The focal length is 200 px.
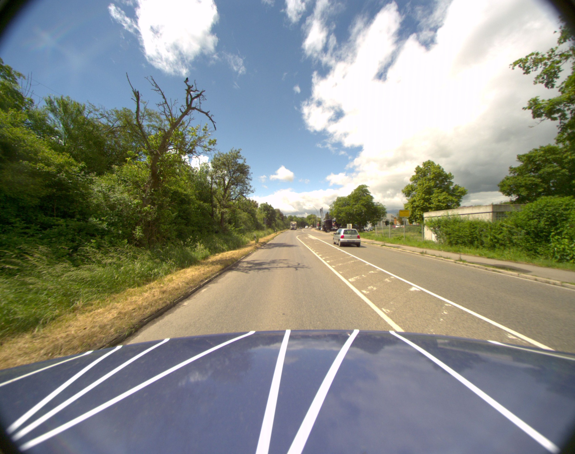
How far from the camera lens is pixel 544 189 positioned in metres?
25.1

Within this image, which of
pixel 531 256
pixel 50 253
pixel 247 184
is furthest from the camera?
pixel 247 184

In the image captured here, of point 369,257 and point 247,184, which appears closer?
point 369,257

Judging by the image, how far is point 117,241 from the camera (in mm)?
7266

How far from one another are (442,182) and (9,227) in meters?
40.9

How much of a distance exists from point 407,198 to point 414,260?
27.5 metres

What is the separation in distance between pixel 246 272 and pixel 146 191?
5.37 metres

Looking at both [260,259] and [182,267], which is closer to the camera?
[182,267]

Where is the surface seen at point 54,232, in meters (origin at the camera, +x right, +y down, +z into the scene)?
(-6.60, 0.10, 5.70)

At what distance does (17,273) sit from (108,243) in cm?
274

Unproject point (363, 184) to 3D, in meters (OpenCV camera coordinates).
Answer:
(15.83, -9.51, 42.86)

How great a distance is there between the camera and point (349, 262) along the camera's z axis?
9127 millimetres

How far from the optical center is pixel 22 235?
556 cm

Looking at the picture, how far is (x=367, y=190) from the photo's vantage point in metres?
44.0

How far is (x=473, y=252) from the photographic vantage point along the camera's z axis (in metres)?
11.3

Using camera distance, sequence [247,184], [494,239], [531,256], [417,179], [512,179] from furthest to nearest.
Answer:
[417,179] > [512,179] > [247,184] > [494,239] > [531,256]

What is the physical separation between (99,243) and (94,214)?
4.85 ft

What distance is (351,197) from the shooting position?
149 ft

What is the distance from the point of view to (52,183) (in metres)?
6.56

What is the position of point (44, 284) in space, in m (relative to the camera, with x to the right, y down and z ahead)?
(-5.24, 1.18, 4.32)

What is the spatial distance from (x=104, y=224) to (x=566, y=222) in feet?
58.8

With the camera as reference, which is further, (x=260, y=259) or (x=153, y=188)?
(x=260, y=259)

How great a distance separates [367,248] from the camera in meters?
15.5
